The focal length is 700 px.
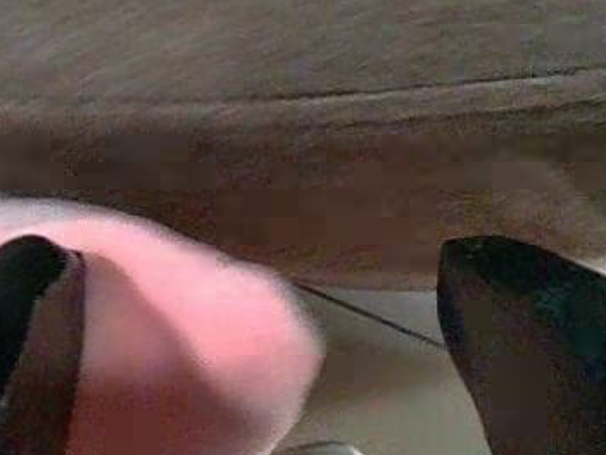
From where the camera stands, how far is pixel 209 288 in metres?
0.107

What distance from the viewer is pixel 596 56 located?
0.113 meters

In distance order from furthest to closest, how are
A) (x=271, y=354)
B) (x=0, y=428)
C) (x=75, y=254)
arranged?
(x=271, y=354) → (x=75, y=254) → (x=0, y=428)

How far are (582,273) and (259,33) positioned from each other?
0.199ft

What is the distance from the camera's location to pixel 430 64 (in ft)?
0.390

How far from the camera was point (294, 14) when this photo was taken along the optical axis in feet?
0.371

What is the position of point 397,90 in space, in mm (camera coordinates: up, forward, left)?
(23, 122, -16)

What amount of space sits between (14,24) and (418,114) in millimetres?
74

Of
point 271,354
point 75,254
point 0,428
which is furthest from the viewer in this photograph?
point 271,354

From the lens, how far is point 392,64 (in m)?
0.119

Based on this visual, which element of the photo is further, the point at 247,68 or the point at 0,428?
the point at 247,68

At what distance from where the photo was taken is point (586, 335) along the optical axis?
7.3 cm

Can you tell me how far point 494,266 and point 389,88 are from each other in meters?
0.039

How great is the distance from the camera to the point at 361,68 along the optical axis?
12.0cm

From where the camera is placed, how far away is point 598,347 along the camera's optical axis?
0.235 feet

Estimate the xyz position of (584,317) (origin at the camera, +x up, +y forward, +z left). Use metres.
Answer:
(-0.009, 0.076, -0.028)

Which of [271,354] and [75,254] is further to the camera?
[271,354]

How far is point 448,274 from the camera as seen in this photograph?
4.21 inches

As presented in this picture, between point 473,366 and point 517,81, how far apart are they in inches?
1.75

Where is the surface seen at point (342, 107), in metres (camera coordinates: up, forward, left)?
(0.021, 0.125, -0.007)

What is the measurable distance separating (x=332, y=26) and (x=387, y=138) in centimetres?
2.6

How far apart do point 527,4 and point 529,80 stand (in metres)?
0.012

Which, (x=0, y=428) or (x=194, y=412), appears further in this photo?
(x=194, y=412)
